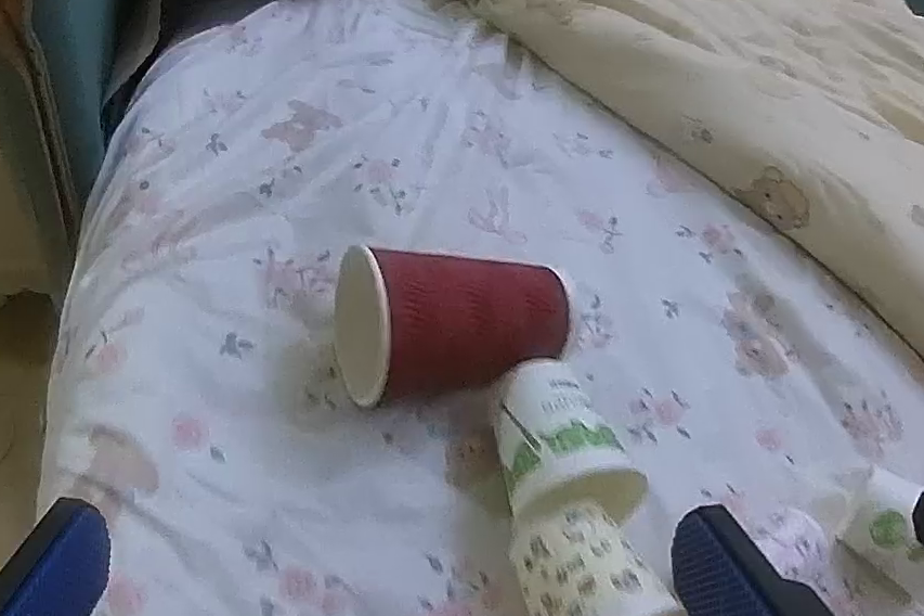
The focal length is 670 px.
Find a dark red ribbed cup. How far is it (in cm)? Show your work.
Pixel: (424, 322)
Opposite edges: (447, 390), (460, 256)
Size in the image = sqrt((460 - 447)**2 + (390 - 256)**2) = 135 px
Real size ~ 7.1 cm
Depth = focal length * real size / size in the image = 670 * 7.1 / 135 = 35.2 cm
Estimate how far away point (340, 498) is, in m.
0.33
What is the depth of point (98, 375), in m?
0.34
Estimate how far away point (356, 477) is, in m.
0.34
